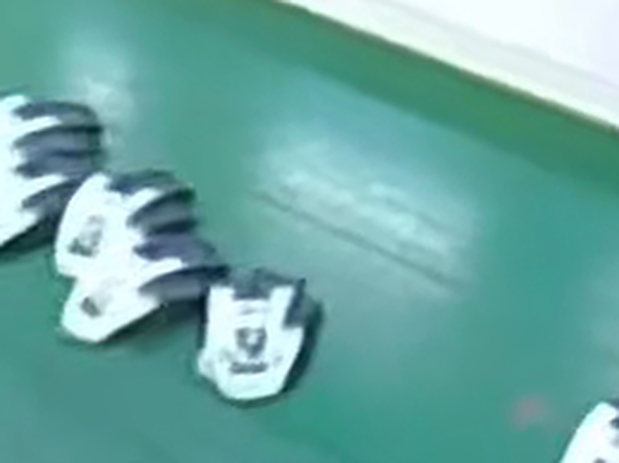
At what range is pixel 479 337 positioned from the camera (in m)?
1.194

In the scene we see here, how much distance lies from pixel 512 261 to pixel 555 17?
373mm

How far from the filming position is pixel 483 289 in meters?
1.250

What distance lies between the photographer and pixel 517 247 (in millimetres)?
1289

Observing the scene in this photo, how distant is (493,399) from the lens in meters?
1.137

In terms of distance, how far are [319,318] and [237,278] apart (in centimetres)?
6.1

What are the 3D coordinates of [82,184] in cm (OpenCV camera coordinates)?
(-15.6, -3.3, 129.9)

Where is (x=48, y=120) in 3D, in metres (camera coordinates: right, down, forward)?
(-0.192, -0.083, 1.396)

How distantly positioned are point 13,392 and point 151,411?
3.73 inches

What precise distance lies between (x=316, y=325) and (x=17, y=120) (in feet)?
1.108

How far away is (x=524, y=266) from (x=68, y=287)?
31.1cm

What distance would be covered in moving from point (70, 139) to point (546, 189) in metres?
0.357

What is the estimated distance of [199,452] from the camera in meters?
1.141

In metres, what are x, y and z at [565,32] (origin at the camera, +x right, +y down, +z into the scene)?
(0.221, -0.174, 1.561)

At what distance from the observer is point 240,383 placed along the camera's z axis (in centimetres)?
115.9

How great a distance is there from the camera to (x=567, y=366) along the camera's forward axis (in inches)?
45.19

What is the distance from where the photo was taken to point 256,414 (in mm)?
1153

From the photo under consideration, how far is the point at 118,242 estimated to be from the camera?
1252mm
